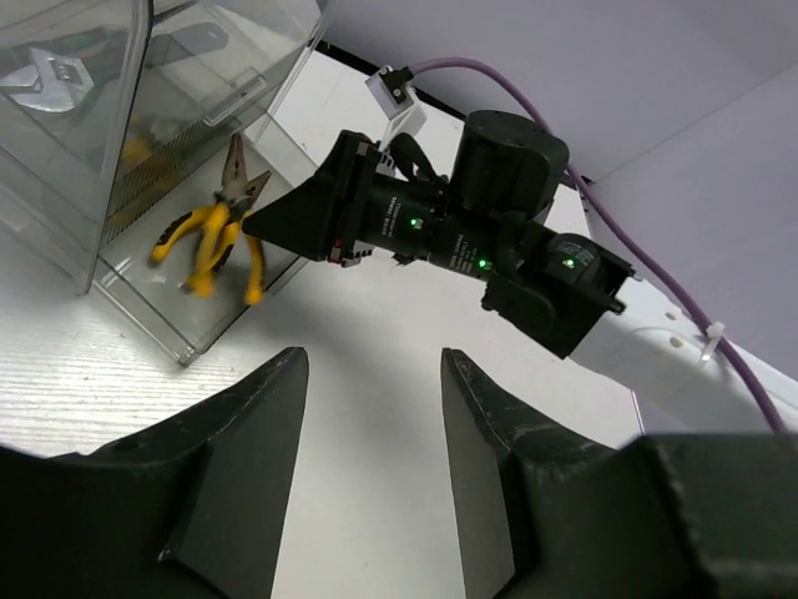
1. How far ahead, along the approach direction, is the yellow pliers from the gripper fingers? Roughly is fine.
about 11 inches
2. What left-right shift would put the TCP in line with the yellow pliers? Roughly is fine.
6 inches to the left
